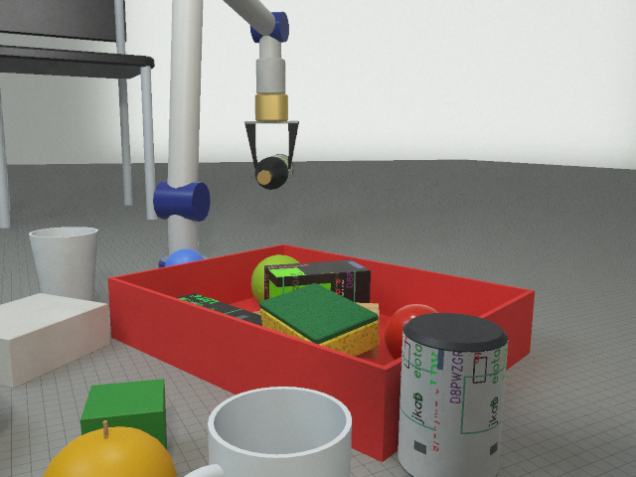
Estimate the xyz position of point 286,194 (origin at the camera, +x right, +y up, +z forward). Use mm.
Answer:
(-134, 189, 2410)

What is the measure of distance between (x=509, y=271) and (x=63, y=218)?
1.267 m

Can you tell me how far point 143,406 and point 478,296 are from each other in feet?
1.404

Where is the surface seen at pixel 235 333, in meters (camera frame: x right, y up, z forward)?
(-0.078, -0.089, 0.528)

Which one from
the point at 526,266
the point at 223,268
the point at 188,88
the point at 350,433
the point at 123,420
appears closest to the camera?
the point at 350,433

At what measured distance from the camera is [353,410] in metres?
0.443

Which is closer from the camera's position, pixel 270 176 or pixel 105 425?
pixel 105 425

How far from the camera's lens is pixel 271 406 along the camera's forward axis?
1.132ft

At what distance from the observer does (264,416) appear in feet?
1.132

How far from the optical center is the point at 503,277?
3.302 ft

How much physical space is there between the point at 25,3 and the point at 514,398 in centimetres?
185.0

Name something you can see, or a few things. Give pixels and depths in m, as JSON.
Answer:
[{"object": "bottle", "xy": [273, 171], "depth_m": 1.271}, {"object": "can", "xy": [451, 396], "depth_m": 0.379}]

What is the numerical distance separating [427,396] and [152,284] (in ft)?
1.442

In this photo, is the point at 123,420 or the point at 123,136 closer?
the point at 123,420

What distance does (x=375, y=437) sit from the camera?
0.432m

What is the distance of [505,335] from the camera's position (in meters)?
0.397

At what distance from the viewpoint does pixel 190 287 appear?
2.502ft

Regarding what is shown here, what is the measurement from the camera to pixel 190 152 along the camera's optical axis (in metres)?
0.928
